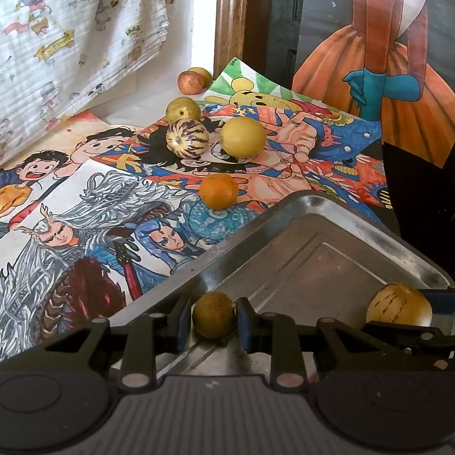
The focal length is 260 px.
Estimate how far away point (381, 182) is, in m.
0.305
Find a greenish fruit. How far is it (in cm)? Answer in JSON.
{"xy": [183, 110], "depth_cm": 34.8}
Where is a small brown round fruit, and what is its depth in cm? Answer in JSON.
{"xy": [212, 322], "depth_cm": 14.1}
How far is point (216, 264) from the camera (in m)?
0.187
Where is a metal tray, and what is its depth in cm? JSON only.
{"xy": [314, 239], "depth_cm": 22.4}
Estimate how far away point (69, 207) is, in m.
0.239
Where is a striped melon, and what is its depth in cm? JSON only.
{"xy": [188, 133], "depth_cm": 28.9}
